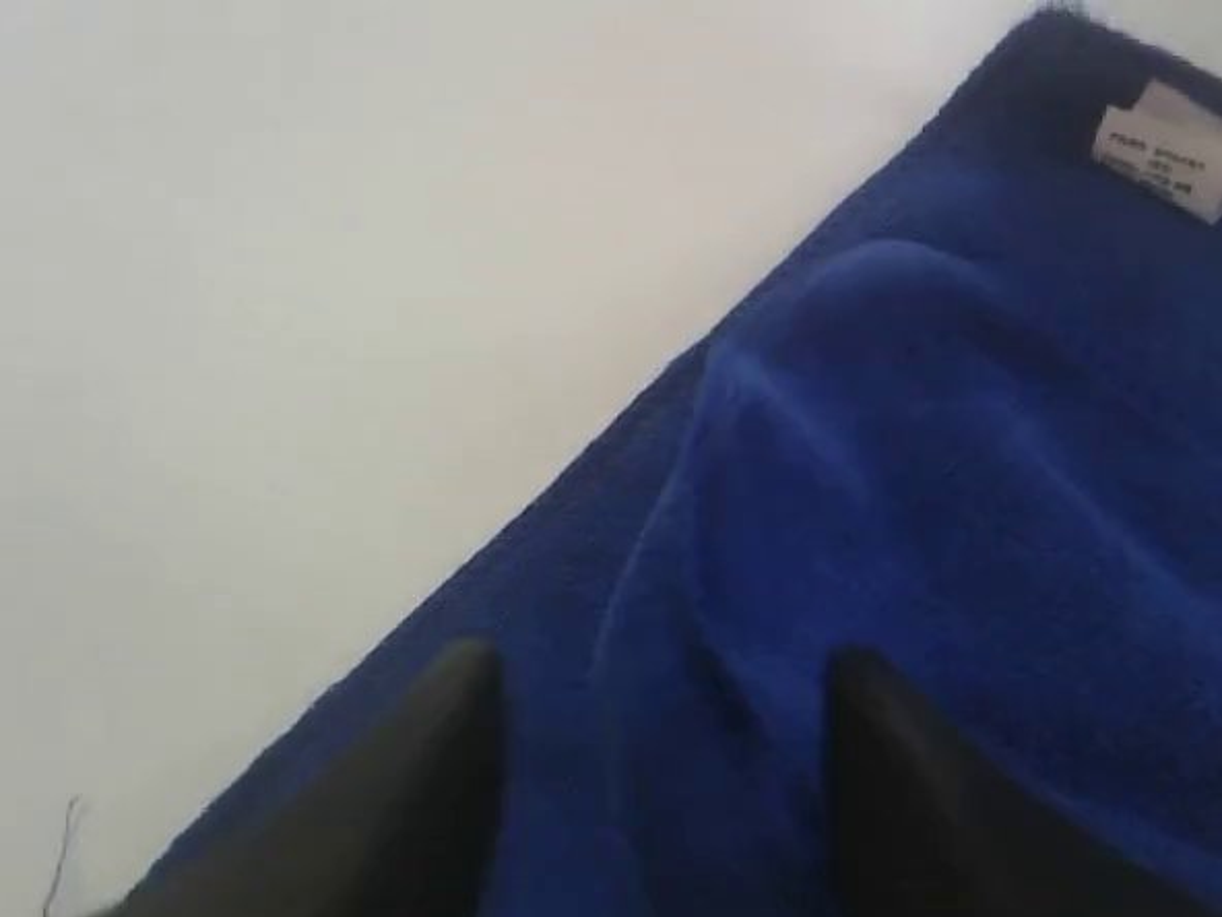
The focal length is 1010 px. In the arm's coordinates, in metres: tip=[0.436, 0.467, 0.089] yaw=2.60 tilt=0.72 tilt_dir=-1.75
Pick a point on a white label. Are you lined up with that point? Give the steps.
White label: pixel (1177, 151)
Where the gripper would land if lowered straight down: (737, 741)
Offset right in the picture ≈ 0.080 m
Offset up in the picture ≈ 0.105 m
Picture right, in the arm's axes = (cos(yaw), sin(yaw)) = (cos(2.60), sin(2.60)) = (-0.857, 0.516)
Picture up, in the arm's axes = (-sin(yaw), cos(yaw)) = (-0.516, -0.857)
Move = offset right × picture right + offset up × picture up = 0.080 × (-0.857, 0.516) + 0.105 × (-0.516, -0.857) = (-0.123, -0.049) m
Goal = tip + move = (0.436, 0.467) + (-0.123, -0.049) = (0.313, 0.418) m
Distance to move = √((-0.123)² + (-0.049)²) = 0.132 m
Lined up (within 0.02 m)? 0.132 ≥ 0.02, so no
